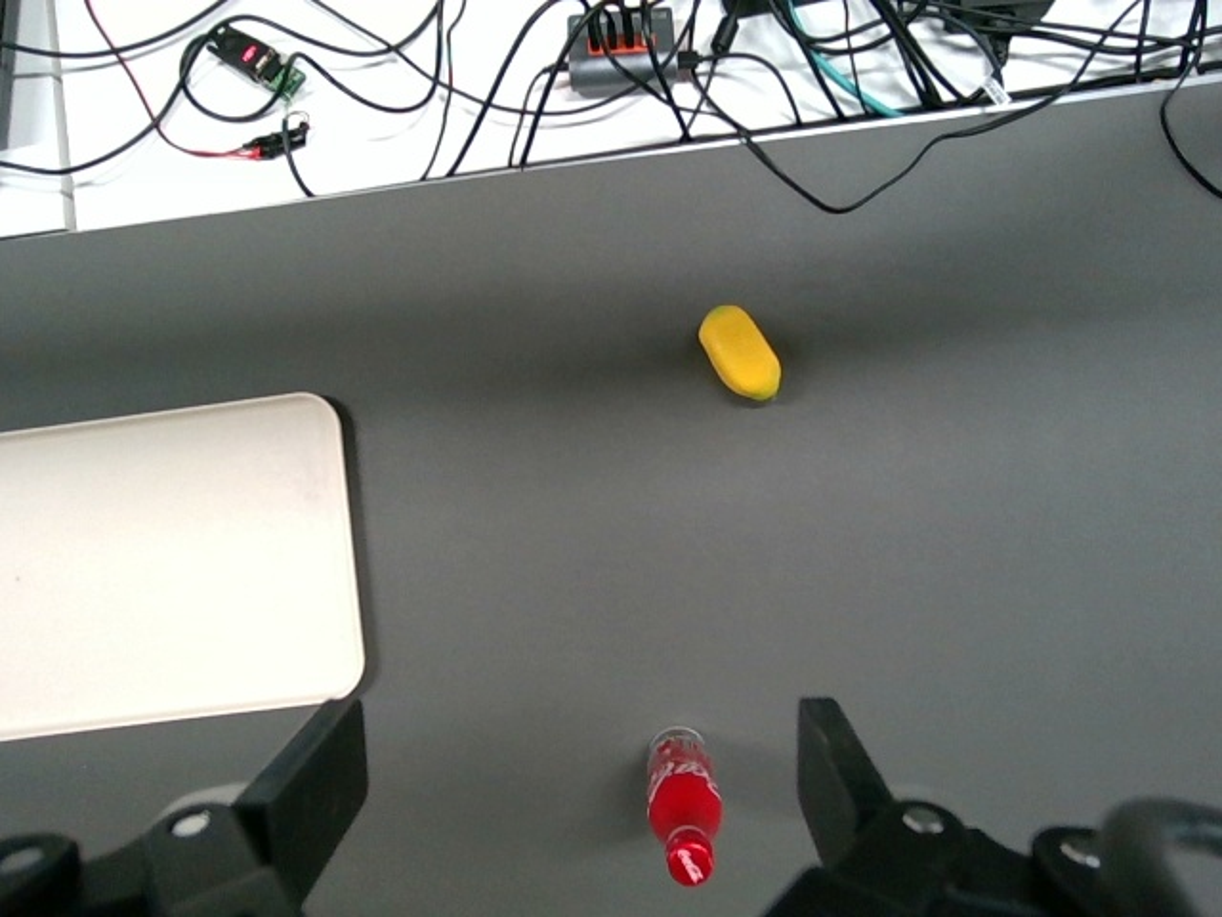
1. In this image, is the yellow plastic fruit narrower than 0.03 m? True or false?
False.
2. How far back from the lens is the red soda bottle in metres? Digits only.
0.486
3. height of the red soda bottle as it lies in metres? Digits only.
0.182
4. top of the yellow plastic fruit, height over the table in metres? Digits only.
0.044
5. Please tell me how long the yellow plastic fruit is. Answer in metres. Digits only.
0.085
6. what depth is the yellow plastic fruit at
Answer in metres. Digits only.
0.598
